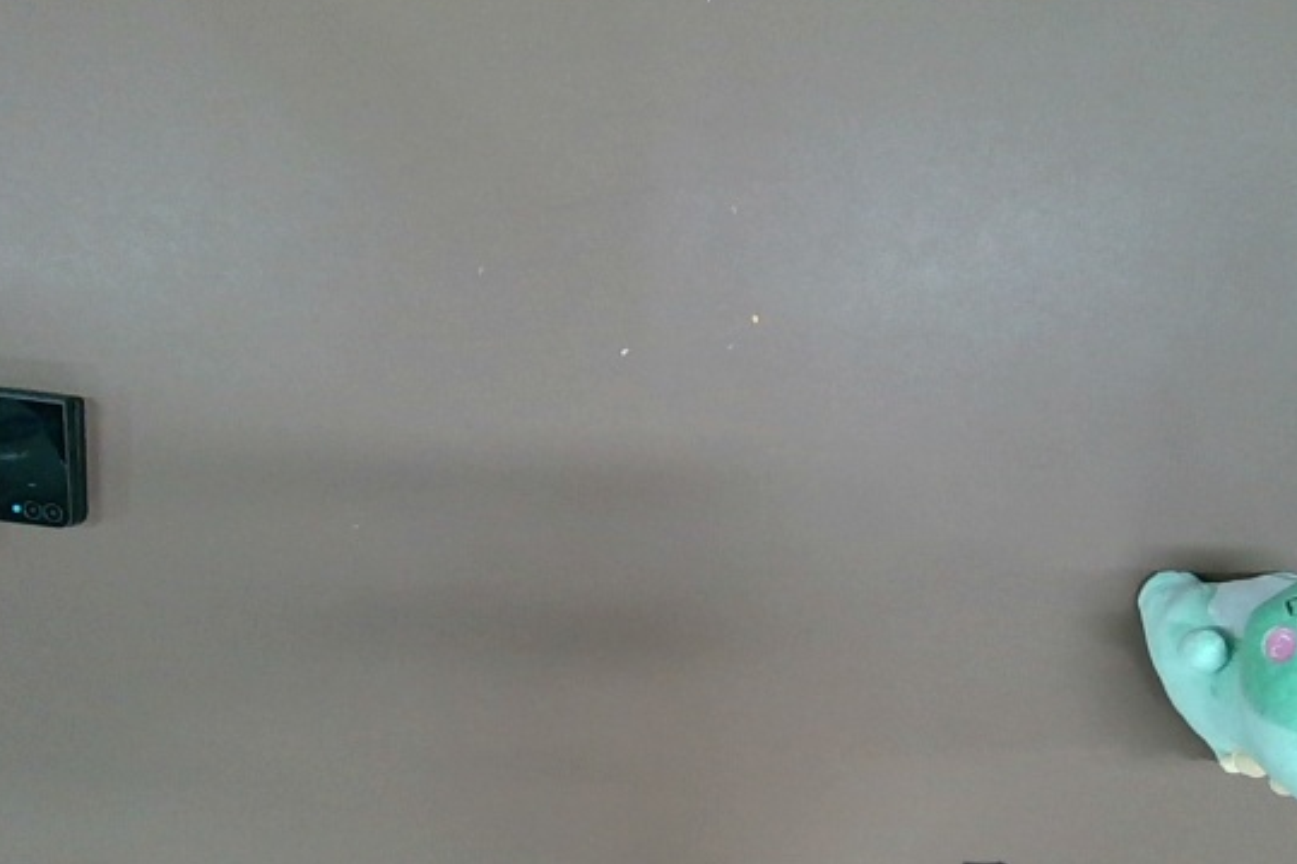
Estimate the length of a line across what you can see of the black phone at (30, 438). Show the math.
True span ~ 8.4 cm
Edges: (30, 391), (30, 523)
Apparent span = 523 - 391 = 132 px
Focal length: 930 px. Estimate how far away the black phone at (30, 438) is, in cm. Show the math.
Depth = focal length * true span / apparent span = 930 * 8.4 / 132 = 59.2 cm
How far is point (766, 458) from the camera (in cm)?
57.3
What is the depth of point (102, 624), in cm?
61.7
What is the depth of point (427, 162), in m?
0.544
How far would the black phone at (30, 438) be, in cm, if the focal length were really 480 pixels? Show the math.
Depth = focal length * true span / apparent span = 480 * 8.4 / 132 = 30.5 cm
